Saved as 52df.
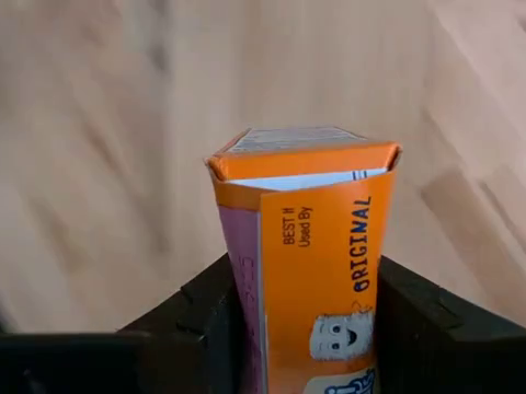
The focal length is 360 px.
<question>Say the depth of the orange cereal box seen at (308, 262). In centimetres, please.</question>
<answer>7 centimetres, roughly.</answer>
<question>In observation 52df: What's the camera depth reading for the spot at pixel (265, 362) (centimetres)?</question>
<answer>I'd say 7 centimetres.</answer>
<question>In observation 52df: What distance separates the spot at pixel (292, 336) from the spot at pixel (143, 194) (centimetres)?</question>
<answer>~32 centimetres</answer>
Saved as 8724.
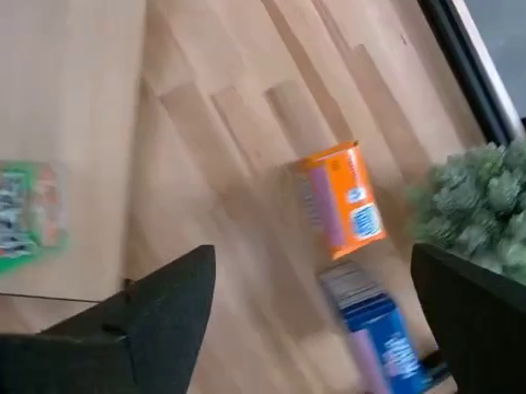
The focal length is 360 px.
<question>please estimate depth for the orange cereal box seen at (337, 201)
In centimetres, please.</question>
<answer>Roughly 24 centimetres from the viewpoint.</answer>
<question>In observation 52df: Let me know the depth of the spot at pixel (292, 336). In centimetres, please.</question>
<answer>I'd say 7 centimetres.</answer>
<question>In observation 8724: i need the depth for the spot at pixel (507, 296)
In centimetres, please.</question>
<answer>That's 7 centimetres.</answer>
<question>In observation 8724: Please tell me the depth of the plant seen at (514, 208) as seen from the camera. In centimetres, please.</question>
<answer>Depth: 25 centimetres.</answer>
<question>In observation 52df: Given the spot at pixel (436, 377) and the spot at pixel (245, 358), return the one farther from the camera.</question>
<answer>That's the spot at pixel (245, 358).</answer>
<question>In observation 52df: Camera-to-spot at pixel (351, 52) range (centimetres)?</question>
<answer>The depth is 26 centimetres.</answer>
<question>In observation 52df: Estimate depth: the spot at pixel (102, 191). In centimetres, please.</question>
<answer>Maybe 37 centimetres.</answer>
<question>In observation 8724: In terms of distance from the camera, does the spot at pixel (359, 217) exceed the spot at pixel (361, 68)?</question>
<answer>no</answer>
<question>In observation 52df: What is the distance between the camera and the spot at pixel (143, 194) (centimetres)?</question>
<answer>Close to 36 centimetres.</answer>
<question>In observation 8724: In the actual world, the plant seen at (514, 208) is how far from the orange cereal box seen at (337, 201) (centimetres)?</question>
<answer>That's roughly 13 centimetres.</answer>
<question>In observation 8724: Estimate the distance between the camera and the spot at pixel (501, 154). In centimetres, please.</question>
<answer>About 26 centimetres.</answer>
